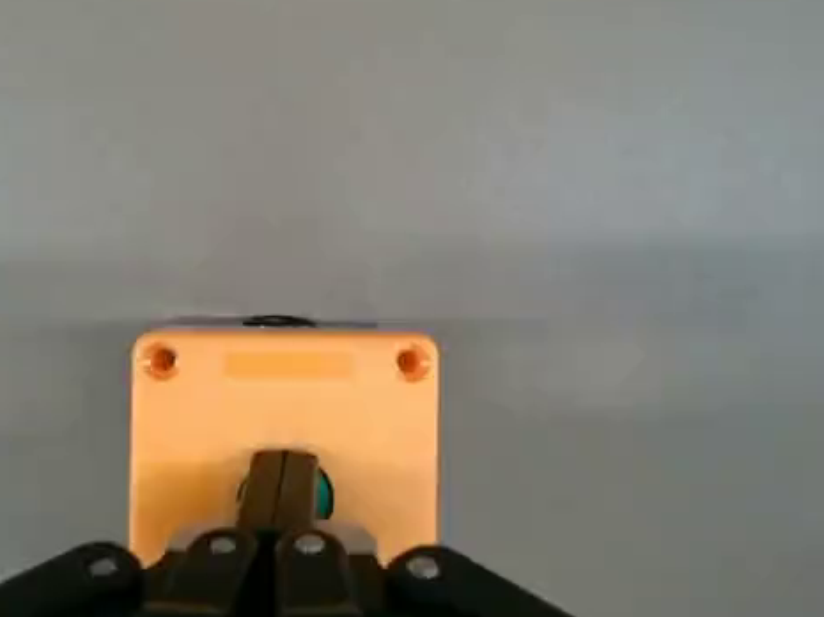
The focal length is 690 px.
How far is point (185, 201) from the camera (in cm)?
22.2
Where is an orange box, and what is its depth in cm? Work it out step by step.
Pixel: (220, 394)
Opposite edges: (132, 445), (436, 445)
Size in pixels = 436 − 132 = 304 px
Actual size ≈ 7.6 cm
Depth = focal length × actual size ÷ size in pixels = 690 × 7.6 ÷ 304 = 17.2 cm
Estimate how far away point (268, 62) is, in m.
0.222
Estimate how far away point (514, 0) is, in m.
0.226
